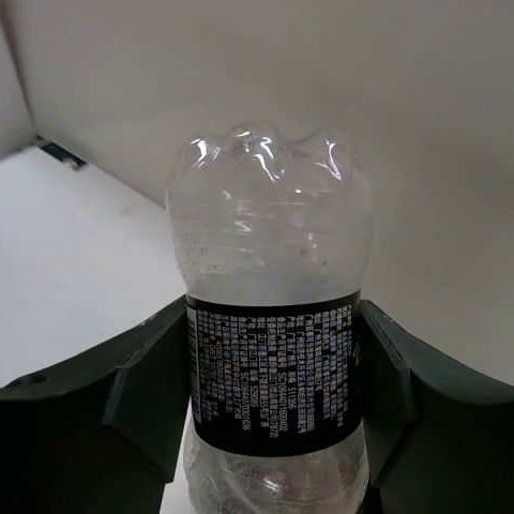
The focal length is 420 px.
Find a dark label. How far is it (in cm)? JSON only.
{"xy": [274, 368], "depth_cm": 14.1}
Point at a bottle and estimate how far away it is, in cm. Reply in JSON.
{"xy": [271, 213], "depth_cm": 16.0}
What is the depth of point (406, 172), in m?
0.50
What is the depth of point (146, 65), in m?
0.60
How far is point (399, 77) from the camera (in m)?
0.43
